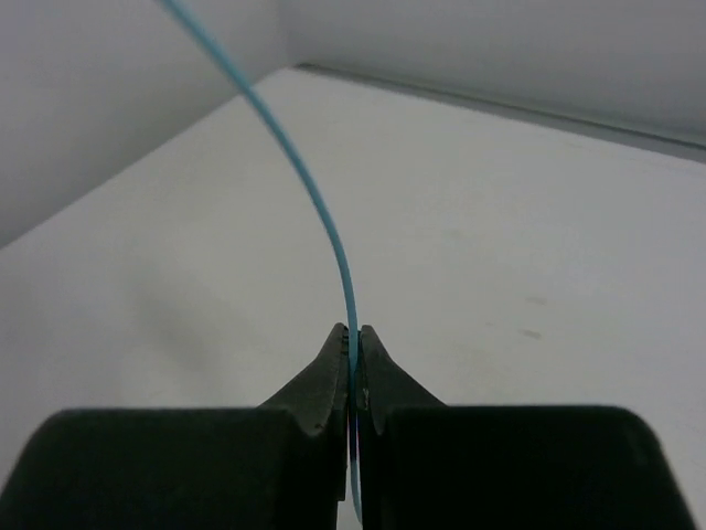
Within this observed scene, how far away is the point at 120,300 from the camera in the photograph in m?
0.402

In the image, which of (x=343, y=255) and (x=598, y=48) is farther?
(x=598, y=48)

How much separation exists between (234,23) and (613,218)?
64.5 cm

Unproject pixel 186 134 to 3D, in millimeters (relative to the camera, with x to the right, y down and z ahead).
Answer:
(-239, -193, 615)

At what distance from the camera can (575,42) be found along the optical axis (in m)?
0.432

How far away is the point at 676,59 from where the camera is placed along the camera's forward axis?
373 millimetres

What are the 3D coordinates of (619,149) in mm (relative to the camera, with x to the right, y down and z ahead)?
(229, -104, 369)

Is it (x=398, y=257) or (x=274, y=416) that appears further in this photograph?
(x=398, y=257)

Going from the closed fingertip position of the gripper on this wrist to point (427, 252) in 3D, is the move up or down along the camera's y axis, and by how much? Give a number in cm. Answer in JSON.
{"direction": "up", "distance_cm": 3.7}

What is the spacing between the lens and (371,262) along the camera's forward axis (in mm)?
354

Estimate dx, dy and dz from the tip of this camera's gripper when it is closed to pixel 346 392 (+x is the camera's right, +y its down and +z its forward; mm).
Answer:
(0, 2, -60)

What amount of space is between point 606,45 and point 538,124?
9.6 centimetres

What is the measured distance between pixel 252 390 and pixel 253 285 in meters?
0.100

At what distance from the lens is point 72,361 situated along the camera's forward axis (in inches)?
14.39

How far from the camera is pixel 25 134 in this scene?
58.6cm

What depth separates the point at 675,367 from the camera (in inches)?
9.40

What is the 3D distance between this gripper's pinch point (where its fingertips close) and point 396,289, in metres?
0.183

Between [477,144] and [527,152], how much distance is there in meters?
0.051

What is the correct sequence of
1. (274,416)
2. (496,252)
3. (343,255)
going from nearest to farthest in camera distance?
(274,416), (496,252), (343,255)

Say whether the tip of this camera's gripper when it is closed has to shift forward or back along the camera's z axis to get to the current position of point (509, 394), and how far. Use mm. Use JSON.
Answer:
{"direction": "forward", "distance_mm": 104}

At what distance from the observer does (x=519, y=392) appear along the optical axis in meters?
0.252

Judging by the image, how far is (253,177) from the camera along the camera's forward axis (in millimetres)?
489

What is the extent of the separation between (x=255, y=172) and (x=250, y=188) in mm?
31

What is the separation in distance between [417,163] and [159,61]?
1.539 feet

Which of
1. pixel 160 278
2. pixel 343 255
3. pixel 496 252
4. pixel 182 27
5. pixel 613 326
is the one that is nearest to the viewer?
pixel 613 326

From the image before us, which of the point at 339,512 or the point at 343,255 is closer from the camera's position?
the point at 339,512

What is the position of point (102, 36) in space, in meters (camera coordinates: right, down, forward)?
(-0.347, -0.320, 0.591)
